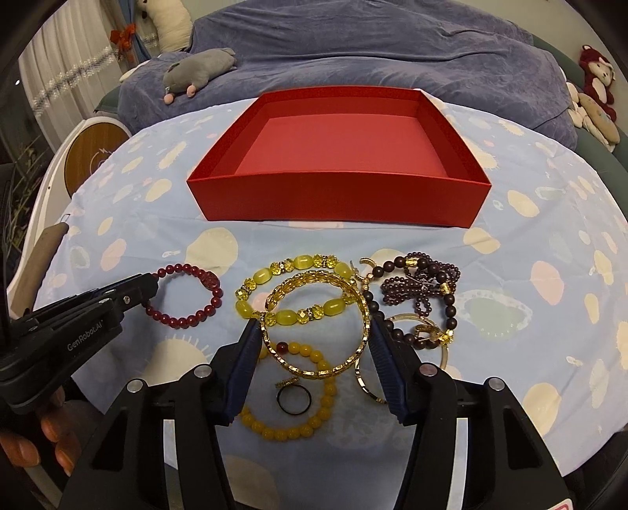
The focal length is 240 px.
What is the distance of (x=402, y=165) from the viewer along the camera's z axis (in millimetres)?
233

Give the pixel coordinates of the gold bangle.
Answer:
(318,324)

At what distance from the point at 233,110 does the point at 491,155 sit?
0.466 meters

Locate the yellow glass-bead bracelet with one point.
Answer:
[293,292]

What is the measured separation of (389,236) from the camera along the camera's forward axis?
181 mm

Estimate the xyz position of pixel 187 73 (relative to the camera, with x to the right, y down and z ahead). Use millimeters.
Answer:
(-572, -849, 718)

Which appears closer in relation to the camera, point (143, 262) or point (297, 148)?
point (143, 262)

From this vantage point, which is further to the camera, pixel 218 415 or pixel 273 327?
pixel 273 327

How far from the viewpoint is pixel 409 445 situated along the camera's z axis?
101 millimetres

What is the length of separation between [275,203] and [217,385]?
145 millimetres

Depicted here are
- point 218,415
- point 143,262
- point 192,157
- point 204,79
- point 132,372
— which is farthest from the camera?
point 204,79

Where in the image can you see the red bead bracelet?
[185, 297]

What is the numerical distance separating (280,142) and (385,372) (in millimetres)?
290

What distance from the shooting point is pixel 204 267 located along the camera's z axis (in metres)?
0.185

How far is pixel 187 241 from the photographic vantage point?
8.00 inches

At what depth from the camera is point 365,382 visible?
0.128 m

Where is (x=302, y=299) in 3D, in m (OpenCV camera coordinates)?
(-0.009, 0.024, 0.162)

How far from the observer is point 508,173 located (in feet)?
0.731

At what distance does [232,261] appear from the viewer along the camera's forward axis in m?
0.185

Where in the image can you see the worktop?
(550, 314)

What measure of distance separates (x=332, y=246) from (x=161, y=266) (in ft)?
0.508
